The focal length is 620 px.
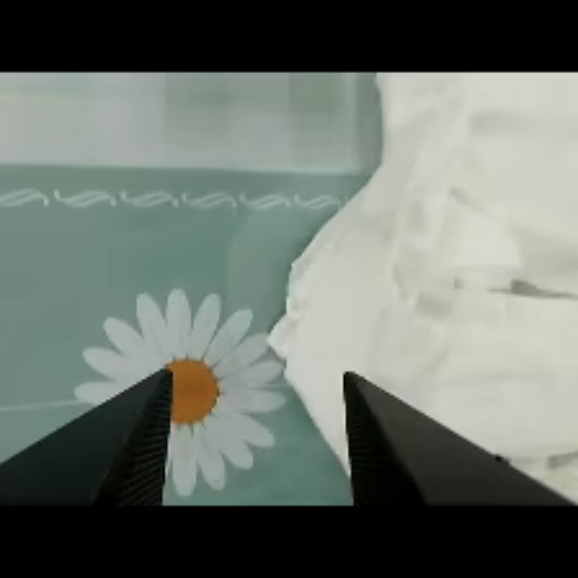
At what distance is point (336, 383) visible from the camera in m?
0.378

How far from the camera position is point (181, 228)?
0.349 m

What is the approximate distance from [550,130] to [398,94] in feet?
0.416

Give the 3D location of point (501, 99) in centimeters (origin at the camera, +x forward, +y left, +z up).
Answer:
(43.4, -16.3, 14.0)

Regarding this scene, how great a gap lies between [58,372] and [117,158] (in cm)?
12.0

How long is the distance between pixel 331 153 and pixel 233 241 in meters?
0.086

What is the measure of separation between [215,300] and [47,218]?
0.100 meters

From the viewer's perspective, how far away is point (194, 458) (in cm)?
35.1

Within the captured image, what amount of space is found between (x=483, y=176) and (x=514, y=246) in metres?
0.053

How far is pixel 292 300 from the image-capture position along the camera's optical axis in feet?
1.218

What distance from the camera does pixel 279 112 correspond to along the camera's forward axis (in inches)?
14.73

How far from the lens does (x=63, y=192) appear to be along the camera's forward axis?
32.8cm

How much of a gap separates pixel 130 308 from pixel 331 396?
132mm

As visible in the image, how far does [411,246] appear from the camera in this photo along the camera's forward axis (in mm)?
400

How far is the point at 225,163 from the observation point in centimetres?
36.0

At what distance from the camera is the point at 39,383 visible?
32.2cm

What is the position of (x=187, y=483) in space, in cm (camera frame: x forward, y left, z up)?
(35.0, 4.6, -10.4)

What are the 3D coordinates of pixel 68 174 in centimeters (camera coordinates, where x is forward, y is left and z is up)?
(32.9, 10.7, 6.6)
